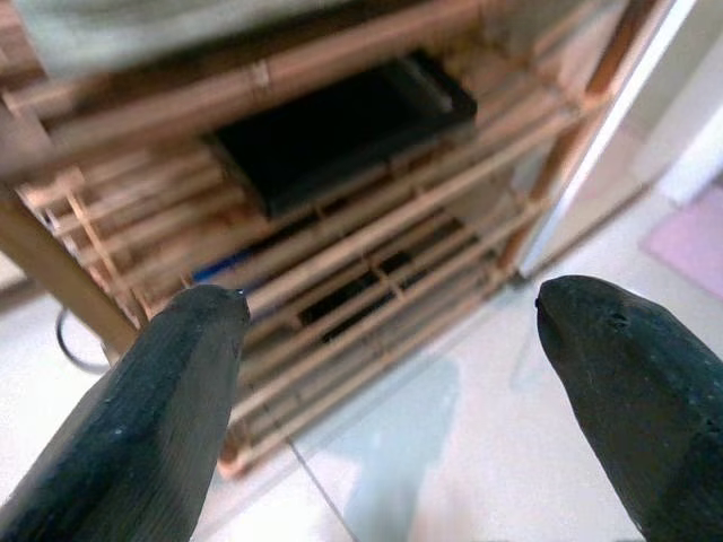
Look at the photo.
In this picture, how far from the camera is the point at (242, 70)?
9.0 inches
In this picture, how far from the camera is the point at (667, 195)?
42.7 inches
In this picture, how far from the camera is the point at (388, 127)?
17.8 inches
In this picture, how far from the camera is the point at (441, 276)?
26.0 inches
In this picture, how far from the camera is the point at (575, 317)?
3.3 inches
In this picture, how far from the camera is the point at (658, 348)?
2.6 inches
